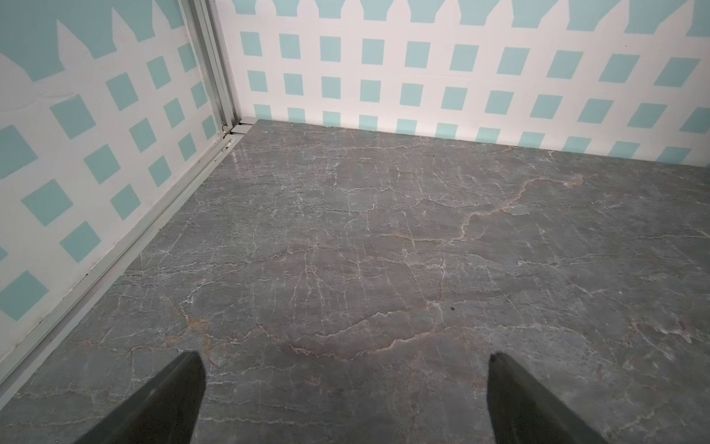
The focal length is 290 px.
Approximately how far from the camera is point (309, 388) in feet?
0.61

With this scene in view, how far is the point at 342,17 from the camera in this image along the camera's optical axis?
364 millimetres

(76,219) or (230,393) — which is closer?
(230,393)

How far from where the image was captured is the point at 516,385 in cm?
8.2

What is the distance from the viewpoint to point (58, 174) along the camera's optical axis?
250 millimetres

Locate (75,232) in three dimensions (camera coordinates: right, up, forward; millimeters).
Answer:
(-282, -10, 274)

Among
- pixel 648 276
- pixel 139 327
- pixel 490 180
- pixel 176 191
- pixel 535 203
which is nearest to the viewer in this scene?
pixel 139 327

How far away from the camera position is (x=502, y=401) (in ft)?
0.29

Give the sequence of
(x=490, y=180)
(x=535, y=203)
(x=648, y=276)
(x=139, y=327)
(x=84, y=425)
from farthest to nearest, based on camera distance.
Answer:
(x=490, y=180)
(x=535, y=203)
(x=648, y=276)
(x=139, y=327)
(x=84, y=425)

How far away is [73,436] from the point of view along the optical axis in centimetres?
16.4

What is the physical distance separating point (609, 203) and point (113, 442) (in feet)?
1.37

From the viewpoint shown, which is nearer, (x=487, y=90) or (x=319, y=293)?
(x=319, y=293)

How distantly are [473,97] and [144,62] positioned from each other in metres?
0.42

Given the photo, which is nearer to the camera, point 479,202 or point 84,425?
point 84,425

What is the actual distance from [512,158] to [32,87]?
495 millimetres

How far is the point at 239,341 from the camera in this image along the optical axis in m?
0.20

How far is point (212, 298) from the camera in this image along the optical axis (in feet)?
0.74

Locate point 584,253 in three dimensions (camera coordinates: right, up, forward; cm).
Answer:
(20.6, -2.6, 26.9)

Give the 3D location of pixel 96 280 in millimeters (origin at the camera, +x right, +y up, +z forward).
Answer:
(-238, -50, 253)

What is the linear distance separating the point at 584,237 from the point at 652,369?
0.11 meters

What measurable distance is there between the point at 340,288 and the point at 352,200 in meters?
0.10

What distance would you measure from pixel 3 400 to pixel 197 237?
5.82 inches

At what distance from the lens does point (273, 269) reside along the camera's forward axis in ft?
0.81
